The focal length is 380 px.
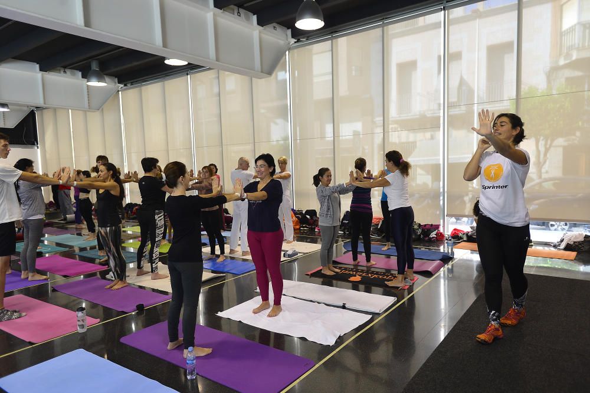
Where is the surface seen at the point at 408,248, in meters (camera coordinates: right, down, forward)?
(1.42, 0.64, 4.75)

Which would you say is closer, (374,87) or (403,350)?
(403,350)

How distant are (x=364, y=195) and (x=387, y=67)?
156 inches

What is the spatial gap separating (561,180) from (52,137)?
17984mm

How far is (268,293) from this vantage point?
4098 millimetres

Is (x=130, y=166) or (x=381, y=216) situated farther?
(x=130, y=166)

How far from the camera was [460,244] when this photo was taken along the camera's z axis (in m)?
7.00

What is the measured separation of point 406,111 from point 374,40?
68.3 inches

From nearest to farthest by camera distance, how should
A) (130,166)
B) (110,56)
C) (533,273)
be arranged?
(533,273) < (110,56) < (130,166)

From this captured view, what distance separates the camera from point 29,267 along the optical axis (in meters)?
5.53

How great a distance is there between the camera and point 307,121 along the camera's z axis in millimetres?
9367

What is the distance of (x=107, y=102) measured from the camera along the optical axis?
549 inches

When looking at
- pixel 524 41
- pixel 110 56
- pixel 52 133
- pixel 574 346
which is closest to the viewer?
pixel 574 346

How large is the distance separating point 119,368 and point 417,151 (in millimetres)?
6693

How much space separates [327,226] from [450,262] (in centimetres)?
209

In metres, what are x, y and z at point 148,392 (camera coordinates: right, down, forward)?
(-0.97, 1.30, 2.52)

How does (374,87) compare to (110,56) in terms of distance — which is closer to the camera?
(374,87)

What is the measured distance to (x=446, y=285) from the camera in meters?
4.68

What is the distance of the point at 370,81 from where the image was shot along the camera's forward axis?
8289mm

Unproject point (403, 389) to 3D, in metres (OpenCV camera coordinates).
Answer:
(0.71, 1.25, 2.48)

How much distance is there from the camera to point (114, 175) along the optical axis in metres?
4.95

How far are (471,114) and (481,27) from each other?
157 cm

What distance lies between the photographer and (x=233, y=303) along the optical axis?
4.35 m
